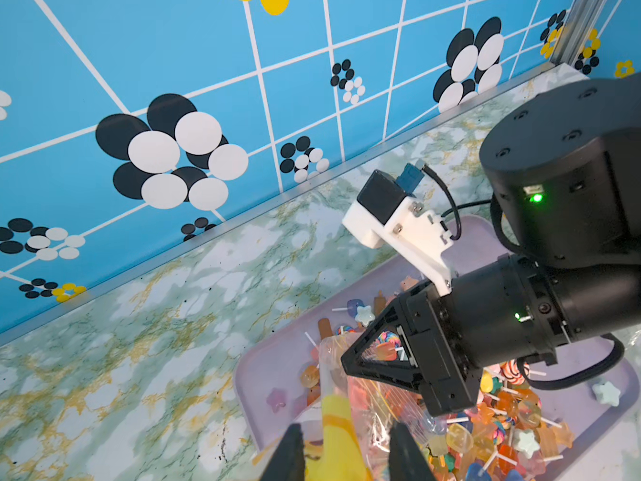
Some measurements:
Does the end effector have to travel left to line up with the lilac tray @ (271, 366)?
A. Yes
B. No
A.

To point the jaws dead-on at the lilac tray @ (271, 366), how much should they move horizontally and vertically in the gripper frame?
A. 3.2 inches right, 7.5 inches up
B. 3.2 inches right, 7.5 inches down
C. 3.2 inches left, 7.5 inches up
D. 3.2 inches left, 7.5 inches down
D.

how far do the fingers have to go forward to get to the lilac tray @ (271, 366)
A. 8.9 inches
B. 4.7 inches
A.

